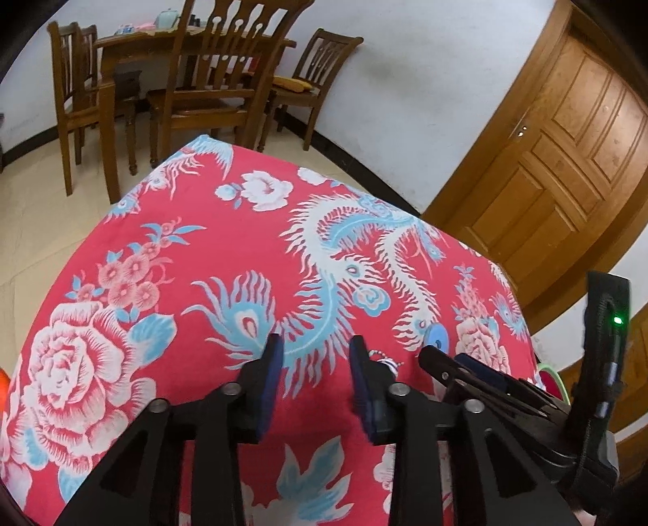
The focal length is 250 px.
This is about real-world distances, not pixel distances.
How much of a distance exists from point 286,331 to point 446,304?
18.1 cm

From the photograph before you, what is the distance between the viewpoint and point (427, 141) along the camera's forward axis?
1138mm

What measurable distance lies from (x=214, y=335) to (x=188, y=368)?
28 mm

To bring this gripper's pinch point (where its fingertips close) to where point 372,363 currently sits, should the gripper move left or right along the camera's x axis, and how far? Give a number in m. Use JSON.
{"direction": "right", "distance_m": 0.022}

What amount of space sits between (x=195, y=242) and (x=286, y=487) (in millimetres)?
184

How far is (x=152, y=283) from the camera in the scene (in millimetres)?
147

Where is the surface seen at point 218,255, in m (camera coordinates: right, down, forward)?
(-0.077, -0.017, 0.183)

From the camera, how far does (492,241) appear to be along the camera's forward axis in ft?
4.160

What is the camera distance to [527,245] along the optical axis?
109.0 centimetres

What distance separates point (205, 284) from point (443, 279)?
10.03 inches

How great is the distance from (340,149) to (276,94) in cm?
61.5

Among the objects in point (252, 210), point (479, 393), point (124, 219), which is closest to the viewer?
point (479, 393)

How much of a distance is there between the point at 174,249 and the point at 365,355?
15.8 cm

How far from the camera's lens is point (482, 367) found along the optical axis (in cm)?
16.5

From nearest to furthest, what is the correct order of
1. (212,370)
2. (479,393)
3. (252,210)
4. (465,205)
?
(479,393) < (212,370) < (252,210) < (465,205)

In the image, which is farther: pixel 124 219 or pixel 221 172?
pixel 221 172

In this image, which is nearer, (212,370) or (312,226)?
(212,370)

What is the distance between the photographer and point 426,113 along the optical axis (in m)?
1.056

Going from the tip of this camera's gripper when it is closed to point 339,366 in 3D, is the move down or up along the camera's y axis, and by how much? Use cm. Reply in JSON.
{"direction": "down", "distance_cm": 2.7}

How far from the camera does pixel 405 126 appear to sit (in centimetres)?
117.9

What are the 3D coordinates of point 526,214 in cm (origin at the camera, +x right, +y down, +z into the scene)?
(120.6, -36.6, 104.5)

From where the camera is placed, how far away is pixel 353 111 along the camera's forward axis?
4.427ft

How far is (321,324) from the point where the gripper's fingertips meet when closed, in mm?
49

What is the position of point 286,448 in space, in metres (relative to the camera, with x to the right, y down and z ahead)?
(-0.019, 0.099, 0.119)

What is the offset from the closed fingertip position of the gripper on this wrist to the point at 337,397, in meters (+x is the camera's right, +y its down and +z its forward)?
(0.012, 0.044, 0.019)

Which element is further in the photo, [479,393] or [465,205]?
[465,205]

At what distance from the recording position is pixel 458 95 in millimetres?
880
